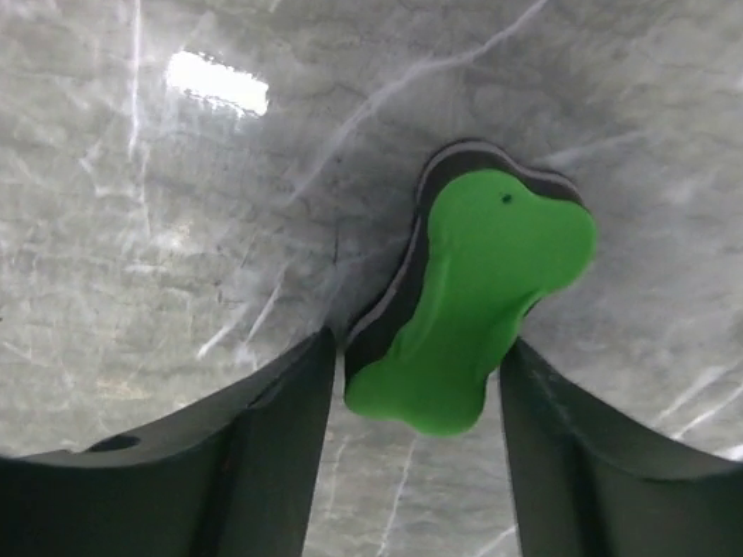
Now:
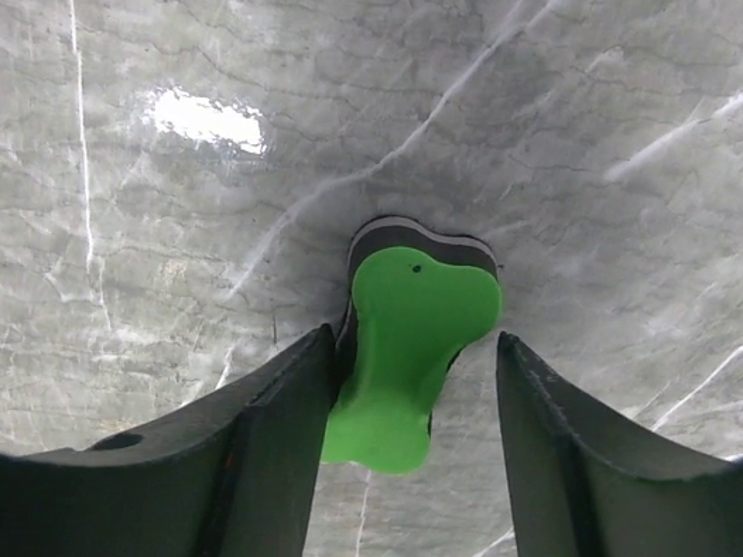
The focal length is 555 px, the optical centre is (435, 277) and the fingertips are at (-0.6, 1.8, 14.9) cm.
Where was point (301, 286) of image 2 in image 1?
[372, 195]
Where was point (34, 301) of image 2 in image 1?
[65, 193]
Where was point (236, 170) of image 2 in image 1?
[315, 41]
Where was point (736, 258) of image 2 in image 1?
out of view
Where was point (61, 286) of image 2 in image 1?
[97, 176]
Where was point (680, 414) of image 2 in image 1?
out of view
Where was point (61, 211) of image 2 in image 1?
[104, 80]
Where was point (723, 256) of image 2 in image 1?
out of view
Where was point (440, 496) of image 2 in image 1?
[492, 454]
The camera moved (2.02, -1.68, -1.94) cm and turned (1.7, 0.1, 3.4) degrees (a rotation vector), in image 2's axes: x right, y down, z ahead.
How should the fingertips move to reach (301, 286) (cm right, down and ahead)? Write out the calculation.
Match in image 1: (372, 195)
Lens distortion: small
Without the rotation = (372, 195) rotated by (-1.7, -0.1, -3.4) degrees = (367, 216)
Parallax in y = 216 - 286 = -70 px
Pixels from centre = 216 - 277 = -61 px
Depth = (focal length · move down - pixels from centre · move ahead) / parallax = (555 · (-1.68) - (-61) · (-1.94)) / (-70) = (-932.4 - 118.34) / (-70) = -1050.74 / (-70) = 15.0 cm
Right of the camera = (x - centre x) · depth / focal length = (301 - 435) · 15.0 / 555 = -3.6 cm
Down from the camera = (y - centre y) · depth / focal length = (286 - 277) · 15.0 / 555 = 0.2 cm
From the fingertips = (right, down, depth) - fingertips = (-3.6, 0.2, 15.0) - (-0.6, 1.8, 14.9) = (-3.0, -1.6, 0.1) cm
If I closed now, would that point be between the fingertips? maybe
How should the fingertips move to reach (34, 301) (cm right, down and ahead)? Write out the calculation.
Match in image 1: (65, 193)
Lens distortion: small
Without the rotation = (65, 193) rotated by (-1.7, -0.1, -3.4) degrees = (61, 232)
Parallax in y = 232 - 301 = -69 px
Pixels from centre = 232 - 277 = -45 px
Depth = (focal length · move down - pixels from centre · move ahead) / parallax = (555 · (-1.68) - (-45) · (-1.94)) / (-69) = (-932.4 - 87.3) / (-69) = -1019.7 / (-69) = 14.8 cm
Right of the camera ≈ -10.9 cm
Down from the camera ≈ 0.6 cm
From the fingertips = (right, down, depth) - fingertips = (-10.9, 0.6, 14.8) - (-0.6, 1.8, 14.9) = (-10.3, -1.2, -0.1) cm
If I closed now, would that point be between the fingertips? no
